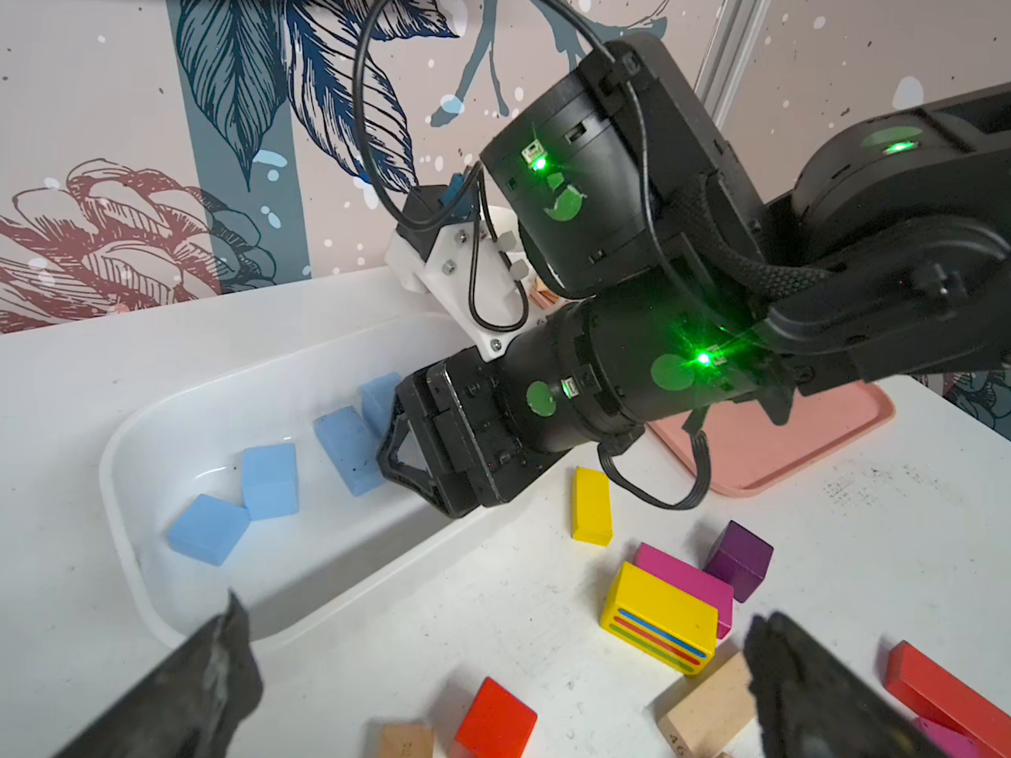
If this photo were mirrored left to right, would the red block at 924,687 end up on the left half? Answer: yes
If you scanned the image starting at its left edge, which would you reach last, the blue cube at 204,534 or the red block at 924,687? Answer: the red block
If a hand at the photo's centre reaches for the white tray at 317,566, does it go right or left? Answer: left
